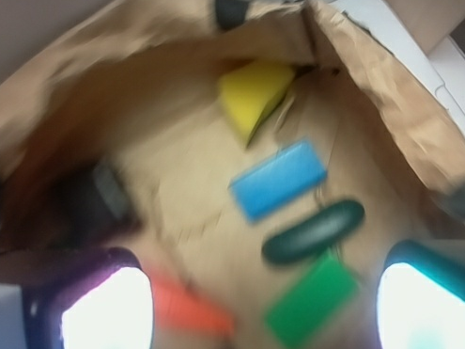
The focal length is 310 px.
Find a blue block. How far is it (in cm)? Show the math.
Pixel: (279, 179)
Opposite edges: (239, 205), (318, 156)
Size in the image = √((318 − 239)² + (205 − 156)²) = 93 px
Actual size ≈ 5.9 cm
Distance = focal length × actual size / size in the image = 310 × 5.9 / 93 = 19.7 cm
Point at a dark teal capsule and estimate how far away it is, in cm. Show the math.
Pixel: (313, 230)
Opposite edges: (265, 261), (363, 208)
Size in the image = √((363 − 265)² + (261 − 208)²) = 111 px
Actual size ≈ 6.8 cm
Distance = focal length × actual size / size in the image = 310 × 6.8 / 111 = 19.0 cm
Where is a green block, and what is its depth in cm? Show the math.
Pixel: (311, 302)
Opposite edges: (276, 337), (346, 267)
Size in the image = √((346 − 276)² + (337 − 267)²) = 99 px
Actual size ≈ 5.7 cm
Distance = focal length × actual size / size in the image = 310 × 5.7 / 99 = 17.8 cm
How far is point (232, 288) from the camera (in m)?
0.186
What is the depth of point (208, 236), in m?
0.194
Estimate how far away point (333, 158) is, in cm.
21.1
